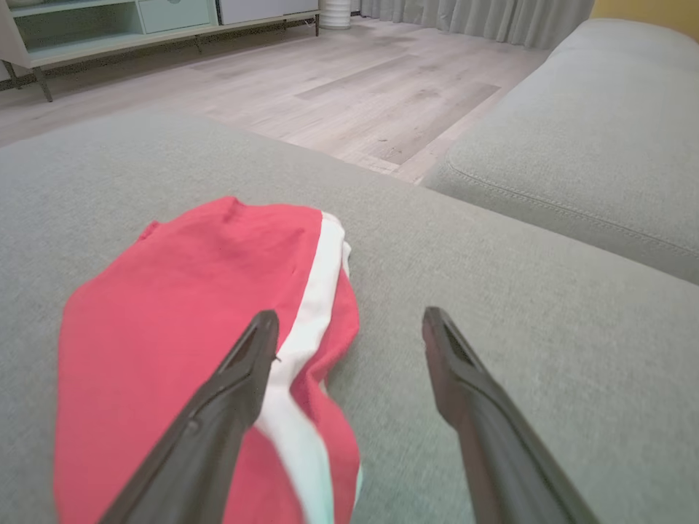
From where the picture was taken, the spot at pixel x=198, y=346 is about 17.7 centimeters away.
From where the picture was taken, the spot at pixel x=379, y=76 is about 209.1 centimeters away.
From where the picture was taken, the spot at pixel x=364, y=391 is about 18.2 centimeters away.
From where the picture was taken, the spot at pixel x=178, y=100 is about 162.9 centimeters away.
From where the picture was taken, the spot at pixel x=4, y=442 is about 16.2 centimeters away.
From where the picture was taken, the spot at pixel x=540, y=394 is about 18.6 centimeters away.
